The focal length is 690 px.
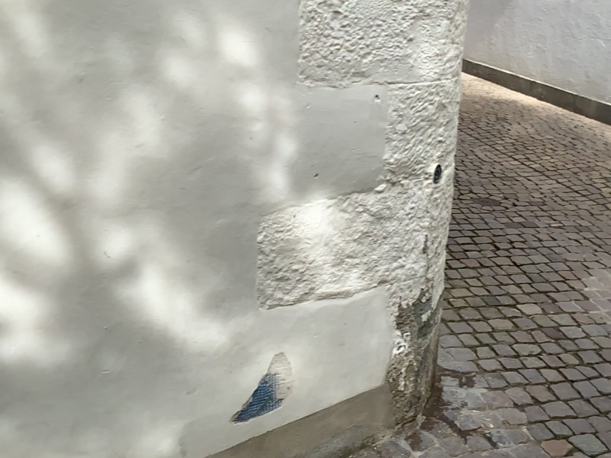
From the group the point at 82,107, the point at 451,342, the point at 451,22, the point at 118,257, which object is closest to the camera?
the point at 82,107

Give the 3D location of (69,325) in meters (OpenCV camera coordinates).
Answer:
(-0.52, 0.22, 1.55)

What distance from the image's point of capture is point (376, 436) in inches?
87.9

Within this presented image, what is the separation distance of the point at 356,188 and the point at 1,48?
0.95 m

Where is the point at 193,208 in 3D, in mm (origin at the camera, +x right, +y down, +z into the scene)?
(-264, -48, 1644)

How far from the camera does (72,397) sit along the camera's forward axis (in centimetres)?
160

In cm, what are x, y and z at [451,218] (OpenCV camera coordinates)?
(87, -6, 412)

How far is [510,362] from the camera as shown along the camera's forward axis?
107 inches

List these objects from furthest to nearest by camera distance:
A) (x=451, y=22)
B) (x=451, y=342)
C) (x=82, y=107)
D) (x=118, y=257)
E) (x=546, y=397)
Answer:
(x=451, y=342) > (x=546, y=397) > (x=451, y=22) > (x=118, y=257) > (x=82, y=107)

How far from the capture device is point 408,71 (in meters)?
1.88

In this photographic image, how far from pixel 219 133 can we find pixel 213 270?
13.5 inches

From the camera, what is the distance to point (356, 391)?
84.0 inches

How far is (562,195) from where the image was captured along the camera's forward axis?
479 cm

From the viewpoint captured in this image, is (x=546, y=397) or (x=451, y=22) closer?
(x=451, y=22)

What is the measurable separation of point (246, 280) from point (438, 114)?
0.74 metres

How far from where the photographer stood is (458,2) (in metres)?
1.91

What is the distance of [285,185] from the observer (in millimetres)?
1768

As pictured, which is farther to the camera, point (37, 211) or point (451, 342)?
point (451, 342)

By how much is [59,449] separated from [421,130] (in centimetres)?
125

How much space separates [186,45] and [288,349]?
870mm

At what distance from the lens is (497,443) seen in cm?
225

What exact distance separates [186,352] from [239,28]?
0.79 meters

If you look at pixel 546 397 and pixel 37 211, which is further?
pixel 546 397
